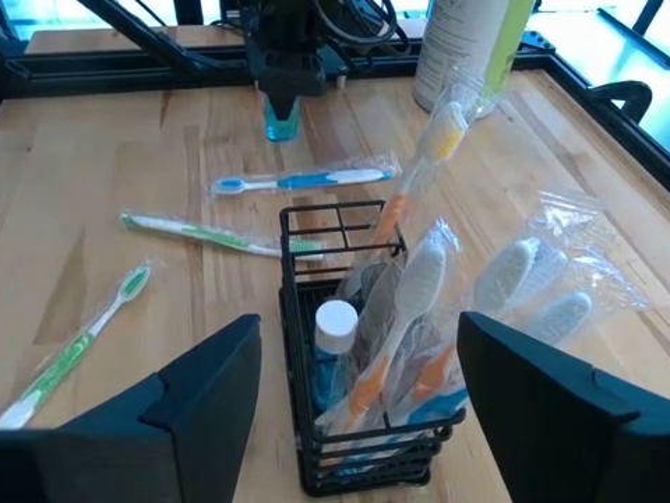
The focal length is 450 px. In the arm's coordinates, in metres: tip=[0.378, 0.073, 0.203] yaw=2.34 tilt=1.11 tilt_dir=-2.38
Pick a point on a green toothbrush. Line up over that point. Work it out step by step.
Green toothbrush: pixel (23, 410)
Going straight down, the gripper lands: below the picture
Offset right in the picture ≈ -0.208 m
Offset up in the picture ≈ 0.063 m
Picture right, in the arm's axes = (cos(yaw), sin(yaw)) = (cos(2.34), sin(2.34)) = (-0.696, 0.718)
Picture up, in the arm's axes = (-sin(yaw), cos(yaw)) = (-0.718, -0.696)
Move = offset right × picture right + offset up × picture up = -0.208 × (-0.696, 0.718) + 0.063 × (-0.718, -0.696) = (0.100, -0.193) m
Target = tip + move = (0.378, 0.073) + (0.100, -0.193) = (0.478, -0.120) m
Distance to move = √(0.100² + (-0.193)²) = 0.217 m
Already lined up (within 0.02 m)? 0.217 ≥ 0.02, so no
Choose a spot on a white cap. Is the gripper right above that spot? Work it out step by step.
White cap: pixel (335, 315)
Going straight down, the gripper lands: below the picture
Offset right in the picture ≈ -0.004 m
Offset up in the picture ≈ 0.081 m
Picture right, in the arm's axes = (cos(yaw), sin(yaw)) = (cos(2.34), sin(2.34)) = (-0.696, 0.718)
Picture up, in the arm's axes = (-sin(yaw), cos(yaw)) = (-0.718, -0.696)
Move = offset right × picture right + offset up × picture up = -0.004 × (-0.696, 0.718) + 0.081 × (-0.718, -0.696) = (-0.055, -0.059) m
Target = tip + move = (0.378, 0.073) + (-0.055, -0.059) = (0.323, 0.014) m
Distance to move = √((-0.055)² + (-0.059)²) = 0.081 m
Lined up (within 0.02 m)? 0.081 ≥ 0.02, so no
